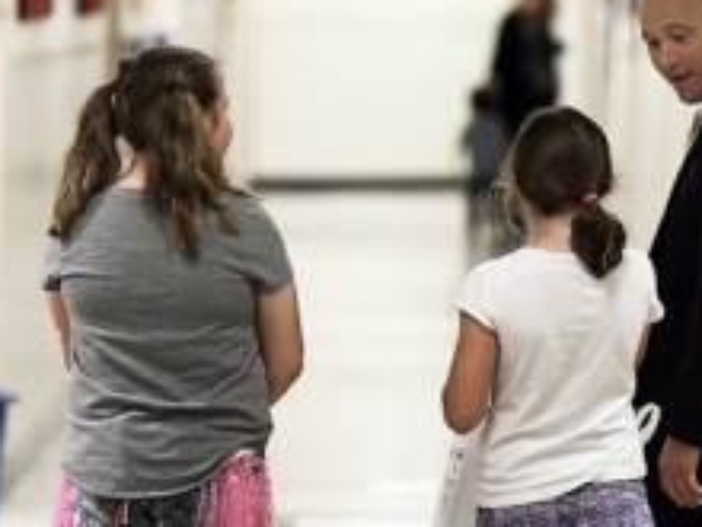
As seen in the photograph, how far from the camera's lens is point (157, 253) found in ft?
27.0

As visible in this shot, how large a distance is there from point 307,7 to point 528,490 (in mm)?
35617

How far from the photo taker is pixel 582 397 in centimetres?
828

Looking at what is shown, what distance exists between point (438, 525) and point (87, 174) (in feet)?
2.49

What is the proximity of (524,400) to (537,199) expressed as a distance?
315 mm

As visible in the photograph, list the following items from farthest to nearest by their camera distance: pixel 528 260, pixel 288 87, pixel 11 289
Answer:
1. pixel 288 87
2. pixel 11 289
3. pixel 528 260

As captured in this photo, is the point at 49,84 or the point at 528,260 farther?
the point at 49,84

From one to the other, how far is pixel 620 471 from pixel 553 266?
33 centimetres

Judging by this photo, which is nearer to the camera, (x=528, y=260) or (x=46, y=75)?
(x=528, y=260)

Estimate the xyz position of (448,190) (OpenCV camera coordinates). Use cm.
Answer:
(77, -58, 4352)

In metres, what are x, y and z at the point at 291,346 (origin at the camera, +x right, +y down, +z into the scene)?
(-0.09, 0.13, 8.41)

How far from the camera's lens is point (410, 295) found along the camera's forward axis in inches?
1140

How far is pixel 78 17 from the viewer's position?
2299 centimetres

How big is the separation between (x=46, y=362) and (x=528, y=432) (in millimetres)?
13015

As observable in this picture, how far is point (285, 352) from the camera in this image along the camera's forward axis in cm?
838

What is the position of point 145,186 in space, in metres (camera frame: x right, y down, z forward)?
(-0.31, -0.12, 8.32)

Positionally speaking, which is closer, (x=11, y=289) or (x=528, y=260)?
(x=528, y=260)

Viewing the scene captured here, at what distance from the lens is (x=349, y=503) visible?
17.5 metres

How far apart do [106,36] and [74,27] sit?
2423 mm

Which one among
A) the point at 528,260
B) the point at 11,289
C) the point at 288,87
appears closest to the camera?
the point at 528,260

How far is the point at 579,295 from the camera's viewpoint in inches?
326

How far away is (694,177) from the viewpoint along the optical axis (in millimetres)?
8871

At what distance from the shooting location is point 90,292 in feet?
27.1
